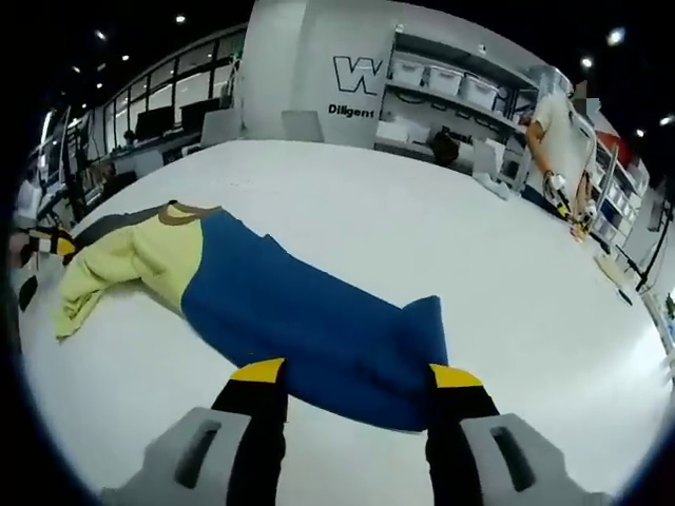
1. closer to camera: the blue sleeve @ (316,327) or the white wall @ (316,74)?
1: the white wall
2: the blue sleeve
2
2. How far back from the lens is the point at (475,283)?
1: 1.031 m
2: 2.108 m
3: 0.504 m
4: 0.246 m
4
3. Would you say the point at (323,94) lies more than 1 m from where the camera is?
1: No
2: Yes
2
4. Any idea how far the white wall @ (316,74) is from the blue sleeve @ (316,327)?
1: 5.527 m
2: 1.371 m
3: 0.683 m
4: 2.752 m
4
